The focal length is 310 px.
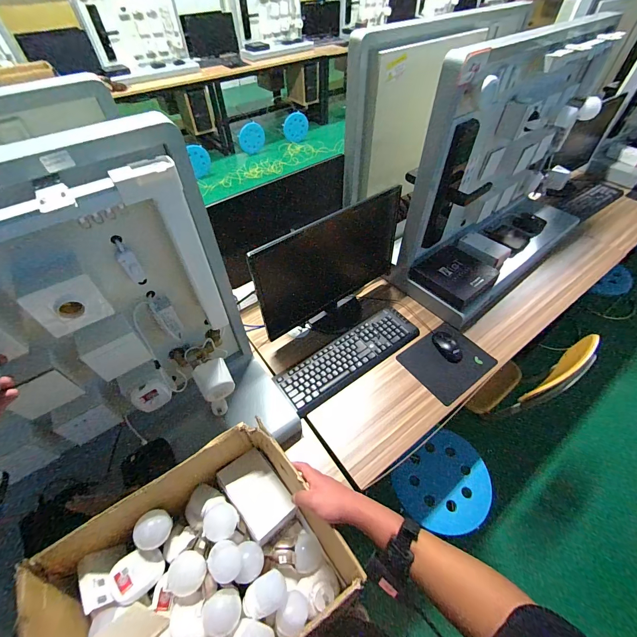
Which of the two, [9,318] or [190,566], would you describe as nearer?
[9,318]

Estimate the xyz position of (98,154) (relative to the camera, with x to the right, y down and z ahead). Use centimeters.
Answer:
(-28.5, -21.3, 40.4)

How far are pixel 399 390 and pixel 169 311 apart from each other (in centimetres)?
63.7

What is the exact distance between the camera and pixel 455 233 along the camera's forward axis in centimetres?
119.4

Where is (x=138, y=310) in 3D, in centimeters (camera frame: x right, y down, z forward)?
(-33.2, -1.4, 57.4)

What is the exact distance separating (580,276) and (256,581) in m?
1.447

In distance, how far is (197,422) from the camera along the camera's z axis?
766mm

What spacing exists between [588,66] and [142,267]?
57.79 inches

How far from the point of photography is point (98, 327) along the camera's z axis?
1.750 ft

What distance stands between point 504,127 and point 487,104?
179 millimetres

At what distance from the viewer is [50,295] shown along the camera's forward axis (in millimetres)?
424

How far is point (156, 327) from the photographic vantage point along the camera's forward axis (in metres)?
0.614

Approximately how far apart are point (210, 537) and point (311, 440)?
324 mm

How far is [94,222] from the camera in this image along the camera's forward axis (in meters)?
0.415

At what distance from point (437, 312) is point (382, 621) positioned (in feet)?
2.766

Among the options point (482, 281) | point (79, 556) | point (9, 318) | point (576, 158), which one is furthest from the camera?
point (576, 158)

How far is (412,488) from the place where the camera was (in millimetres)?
1012

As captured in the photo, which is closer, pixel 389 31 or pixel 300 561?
pixel 300 561

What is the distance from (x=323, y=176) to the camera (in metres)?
1.048

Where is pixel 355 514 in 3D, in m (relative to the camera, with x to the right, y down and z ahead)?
(0.055, 0.290, 0.460)

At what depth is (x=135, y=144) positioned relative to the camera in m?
0.424

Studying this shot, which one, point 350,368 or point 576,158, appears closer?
point 350,368

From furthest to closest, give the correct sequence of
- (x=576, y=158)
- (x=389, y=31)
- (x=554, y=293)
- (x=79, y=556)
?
(x=576, y=158), (x=554, y=293), (x=389, y=31), (x=79, y=556)
